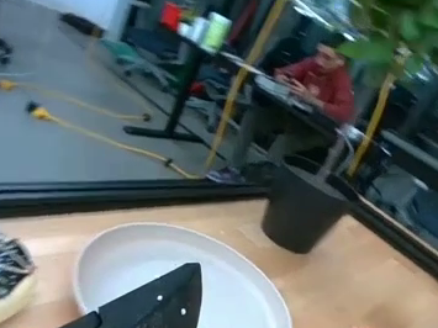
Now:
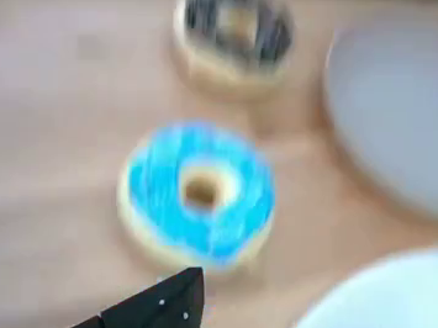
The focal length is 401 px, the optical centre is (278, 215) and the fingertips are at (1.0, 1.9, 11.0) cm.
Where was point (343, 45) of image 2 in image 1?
[91, 254]
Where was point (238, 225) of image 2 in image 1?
out of view
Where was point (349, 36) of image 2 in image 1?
[95, 247]
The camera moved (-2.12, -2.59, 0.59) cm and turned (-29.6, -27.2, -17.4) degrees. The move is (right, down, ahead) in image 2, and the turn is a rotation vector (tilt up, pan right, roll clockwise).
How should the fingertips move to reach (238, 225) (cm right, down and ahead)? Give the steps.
In image 1: out of view, so can't triangulate
Depth ≈ 20.0 cm
Right of the camera = (x - centre x) × depth / focal length = (238 - 278) × 20.0 / 401 = -2.0 cm
Down from the camera = (y - centre y) × depth / focal length = (225 - 215) × 20.0 / 401 = 0.5 cm
From the fingertips = (right, down, depth) - fingertips = (-2.0, 0.5, 20.0) - (1.0, 1.9, 11.0) = (-3.0, -1.4, 9.0) cm
Between the fingers? no
